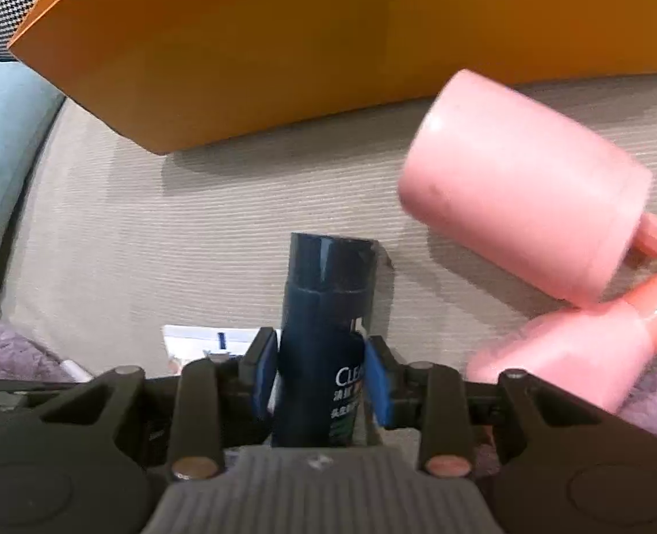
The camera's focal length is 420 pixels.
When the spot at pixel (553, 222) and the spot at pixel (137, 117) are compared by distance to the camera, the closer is the spot at pixel (553, 222).
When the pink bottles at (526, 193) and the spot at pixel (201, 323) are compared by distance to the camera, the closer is the pink bottles at (526, 193).
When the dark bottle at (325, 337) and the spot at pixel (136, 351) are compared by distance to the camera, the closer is the dark bottle at (325, 337).
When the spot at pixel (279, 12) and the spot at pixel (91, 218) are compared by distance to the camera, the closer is the spot at pixel (279, 12).
